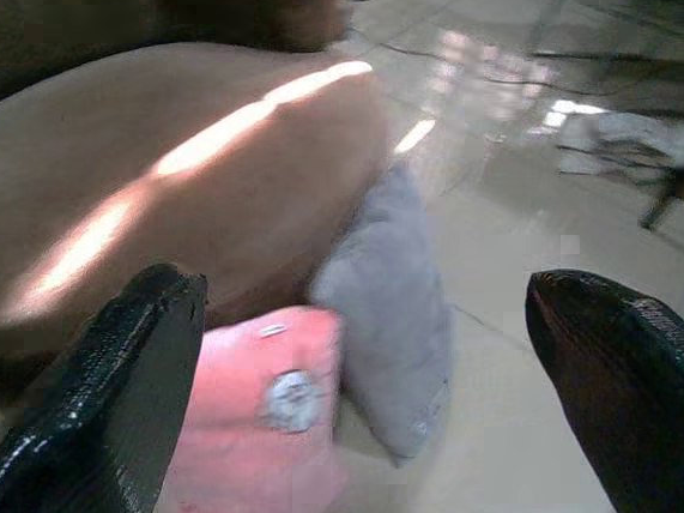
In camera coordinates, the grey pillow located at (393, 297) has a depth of 0.599 m.
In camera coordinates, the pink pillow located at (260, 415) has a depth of 0.519 m.
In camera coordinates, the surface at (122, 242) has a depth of 0.507 m.
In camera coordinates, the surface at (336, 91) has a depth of 0.768 m.
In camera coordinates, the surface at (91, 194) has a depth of 0.536 m.
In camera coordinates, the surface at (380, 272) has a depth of 0.586 m.
